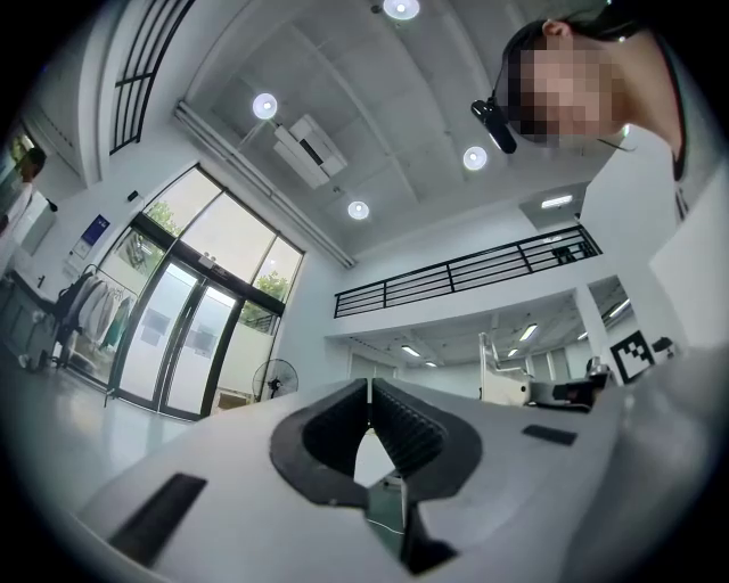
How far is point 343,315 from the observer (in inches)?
175.40

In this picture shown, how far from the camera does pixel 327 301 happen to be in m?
4.72

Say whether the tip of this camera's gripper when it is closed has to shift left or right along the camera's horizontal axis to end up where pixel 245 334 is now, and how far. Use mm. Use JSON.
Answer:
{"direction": "left", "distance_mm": 2419}

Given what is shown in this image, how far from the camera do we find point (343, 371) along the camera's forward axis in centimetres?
453.1

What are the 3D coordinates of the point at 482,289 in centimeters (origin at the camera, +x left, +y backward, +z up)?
(-213.0, -275.8, 3.3)

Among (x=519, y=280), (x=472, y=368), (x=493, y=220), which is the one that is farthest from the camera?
(x=472, y=368)

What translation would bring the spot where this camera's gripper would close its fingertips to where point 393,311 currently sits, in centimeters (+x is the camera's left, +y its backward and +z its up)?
(-59.8, -346.9, -36.7)

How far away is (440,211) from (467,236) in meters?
1.17

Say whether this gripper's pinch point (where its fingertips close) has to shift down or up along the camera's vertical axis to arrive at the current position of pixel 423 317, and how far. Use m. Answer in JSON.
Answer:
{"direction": "down", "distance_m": 0.435}

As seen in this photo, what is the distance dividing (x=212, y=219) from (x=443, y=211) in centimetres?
562.2

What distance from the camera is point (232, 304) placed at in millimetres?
2945

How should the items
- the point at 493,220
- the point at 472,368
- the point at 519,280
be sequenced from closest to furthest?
the point at 519,280 < the point at 493,220 < the point at 472,368

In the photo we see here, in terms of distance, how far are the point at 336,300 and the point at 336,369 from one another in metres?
1.97

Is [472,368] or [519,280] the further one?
[472,368]

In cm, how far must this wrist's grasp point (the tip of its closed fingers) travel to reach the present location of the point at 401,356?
682.7

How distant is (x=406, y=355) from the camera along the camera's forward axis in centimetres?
600.2

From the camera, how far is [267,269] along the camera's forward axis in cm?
378.9

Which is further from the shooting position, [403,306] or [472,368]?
[472,368]

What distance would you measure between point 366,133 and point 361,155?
1.855 feet

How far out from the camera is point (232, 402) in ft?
6.72

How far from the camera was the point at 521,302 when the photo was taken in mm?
2290

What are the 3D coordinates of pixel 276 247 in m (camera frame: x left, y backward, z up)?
(2.314, -4.117, 1.152)

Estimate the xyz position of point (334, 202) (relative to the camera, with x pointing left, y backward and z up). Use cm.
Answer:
(93.2, -484.4, 274.0)

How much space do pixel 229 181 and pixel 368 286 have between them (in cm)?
429.1

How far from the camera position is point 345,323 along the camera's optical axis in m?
4.11

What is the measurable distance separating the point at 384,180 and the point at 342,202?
140.4 centimetres
